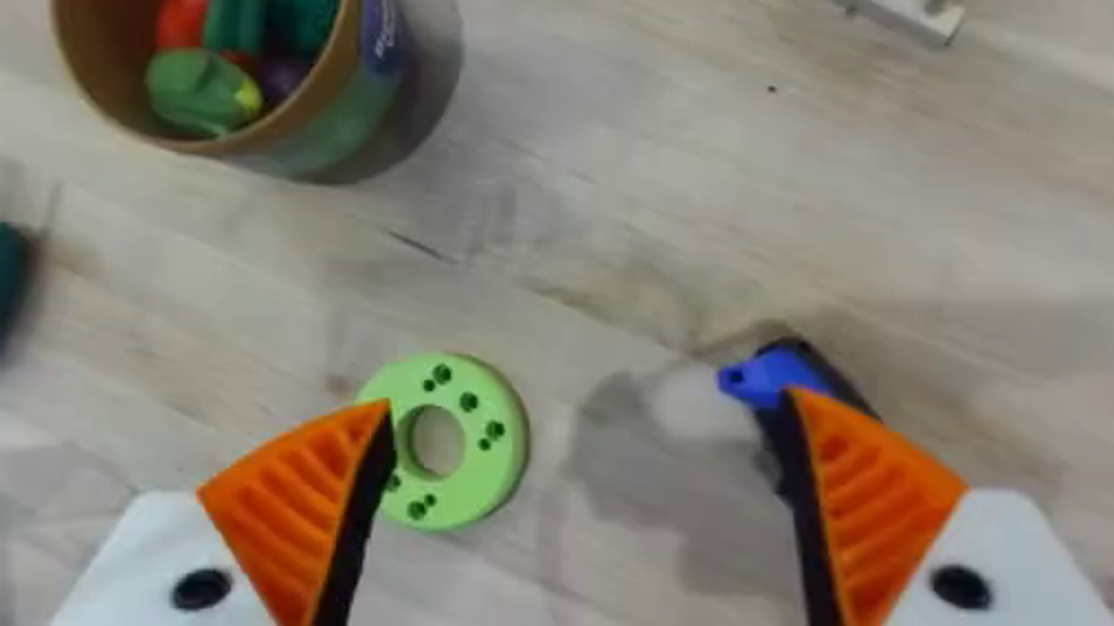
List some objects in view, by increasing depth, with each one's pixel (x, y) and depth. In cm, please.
- green toy vegetable: [196, 91], 33.6 cm
- green ring with holes: [491, 414], 38.9 cm

